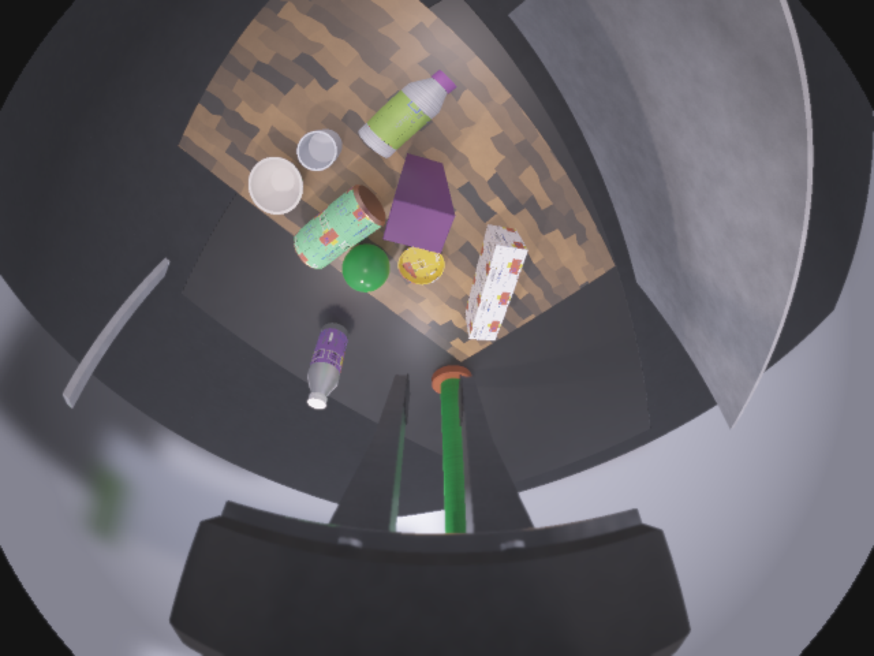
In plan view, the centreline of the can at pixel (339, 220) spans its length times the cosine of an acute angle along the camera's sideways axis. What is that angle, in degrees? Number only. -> 32
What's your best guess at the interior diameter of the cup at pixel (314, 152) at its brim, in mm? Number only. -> 48
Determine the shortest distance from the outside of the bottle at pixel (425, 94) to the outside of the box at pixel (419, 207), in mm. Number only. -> 14
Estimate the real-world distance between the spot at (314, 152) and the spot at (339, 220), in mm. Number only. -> 108
